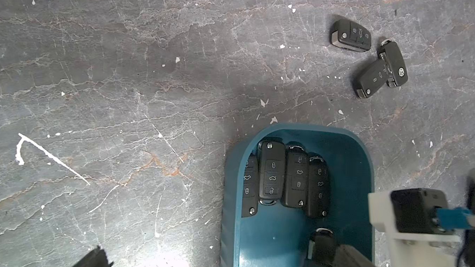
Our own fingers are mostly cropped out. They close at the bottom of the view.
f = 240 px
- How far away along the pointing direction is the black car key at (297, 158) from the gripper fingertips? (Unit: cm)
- approx. 17.4 cm
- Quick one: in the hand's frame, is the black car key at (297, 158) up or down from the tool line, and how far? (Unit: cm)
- 6.5 cm down
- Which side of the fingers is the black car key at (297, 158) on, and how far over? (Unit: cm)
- 9.1 cm right
